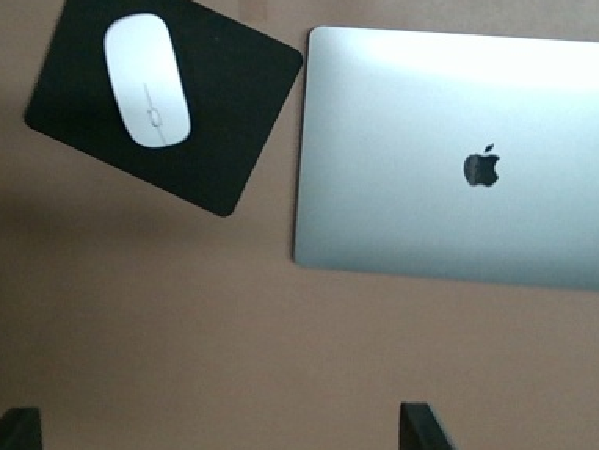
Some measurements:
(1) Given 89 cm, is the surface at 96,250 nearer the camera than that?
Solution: Yes
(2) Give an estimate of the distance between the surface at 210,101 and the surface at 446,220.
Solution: Approximately 22.8 cm
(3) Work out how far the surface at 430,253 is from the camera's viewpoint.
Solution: Approximately 54.4 cm
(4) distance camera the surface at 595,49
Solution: Approximately 49.1 cm
